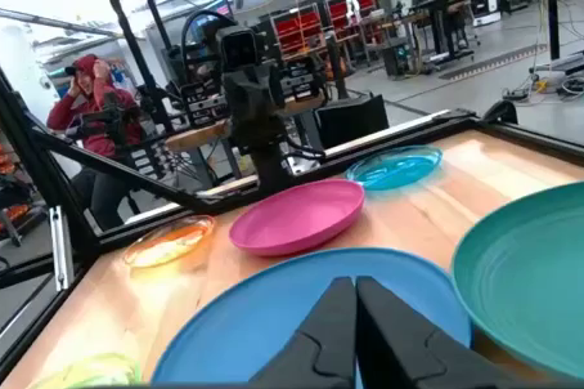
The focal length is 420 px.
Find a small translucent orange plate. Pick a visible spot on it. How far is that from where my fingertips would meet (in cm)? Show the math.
Where the fingertips would meet: pixel (351, 304), depth ≈ 10.9 cm
Small translucent orange plate: pixel (174, 238), depth ≈ 69.3 cm
Forward = object depth - fingertip depth = 69.3 - 10.9 = 58.4 cm
Right of the fingertips ≈ -23.7 cm
Down from the fingertips ≈ -0.8 cm
Total distance = √(forward² + right² + down²) = √(58.4² + (-23.7)² + (-0.8)²) = 63.0 cm
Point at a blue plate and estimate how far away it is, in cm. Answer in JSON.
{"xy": [239, 330], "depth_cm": 37.1}
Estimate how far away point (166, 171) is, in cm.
222.8
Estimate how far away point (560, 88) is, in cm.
356.3
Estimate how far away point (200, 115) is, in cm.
55.3
